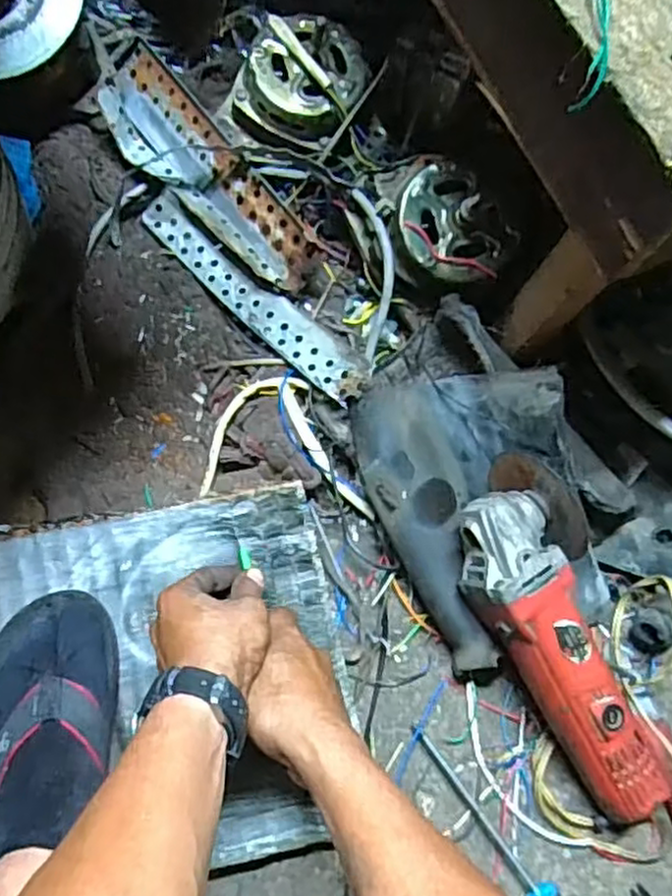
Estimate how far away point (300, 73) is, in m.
0.622
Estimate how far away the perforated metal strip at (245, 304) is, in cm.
64.5
